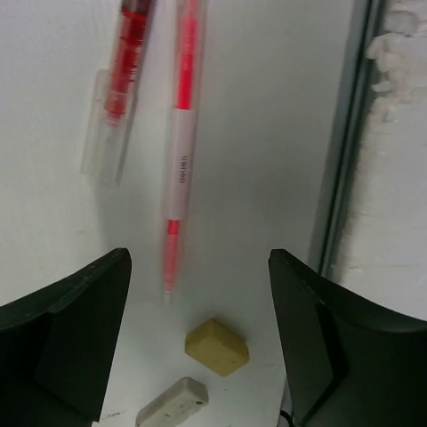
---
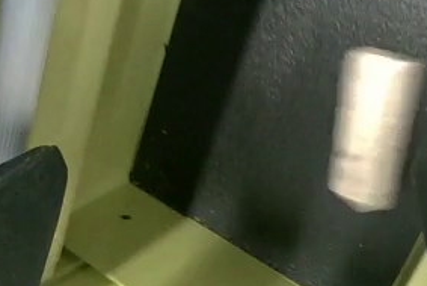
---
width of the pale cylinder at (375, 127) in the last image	3.0 centimetres
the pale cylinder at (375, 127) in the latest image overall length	6.7 centimetres
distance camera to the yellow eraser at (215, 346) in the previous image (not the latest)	19.1 centimetres
